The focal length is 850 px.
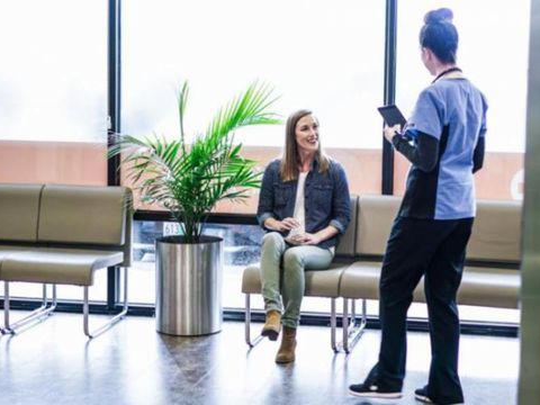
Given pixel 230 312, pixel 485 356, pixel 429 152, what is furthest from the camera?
pixel 230 312

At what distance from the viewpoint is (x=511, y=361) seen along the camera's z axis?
4250mm

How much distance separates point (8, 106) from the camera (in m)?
5.34

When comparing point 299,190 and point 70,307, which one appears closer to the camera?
point 299,190

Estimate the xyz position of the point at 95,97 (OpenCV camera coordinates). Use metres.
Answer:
(-1.07, -0.65, 5.27)

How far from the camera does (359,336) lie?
4.69m

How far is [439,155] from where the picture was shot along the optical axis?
3.19 m

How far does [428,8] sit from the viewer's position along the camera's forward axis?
484cm

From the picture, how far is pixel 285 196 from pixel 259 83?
2.95 feet

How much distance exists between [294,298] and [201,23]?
1.91 meters

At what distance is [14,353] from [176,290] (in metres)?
0.90

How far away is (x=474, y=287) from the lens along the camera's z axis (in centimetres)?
400

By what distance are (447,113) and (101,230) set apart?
255 centimetres

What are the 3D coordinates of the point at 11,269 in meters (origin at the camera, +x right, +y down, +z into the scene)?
(-1.38, 0.36, 4.60)

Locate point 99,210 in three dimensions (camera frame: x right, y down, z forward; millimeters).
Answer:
(-1005, 50, 5064)

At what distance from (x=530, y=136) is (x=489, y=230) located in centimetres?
365

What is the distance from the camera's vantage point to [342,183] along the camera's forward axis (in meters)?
4.48

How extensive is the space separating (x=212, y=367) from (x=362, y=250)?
1.12m

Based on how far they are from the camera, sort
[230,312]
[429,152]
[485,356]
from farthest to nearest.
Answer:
[230,312], [485,356], [429,152]

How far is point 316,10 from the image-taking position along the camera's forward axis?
16.4 feet

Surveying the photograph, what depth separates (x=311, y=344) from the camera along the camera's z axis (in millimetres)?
4570

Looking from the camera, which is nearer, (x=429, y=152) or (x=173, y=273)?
(x=429, y=152)

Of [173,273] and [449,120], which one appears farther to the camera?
[173,273]
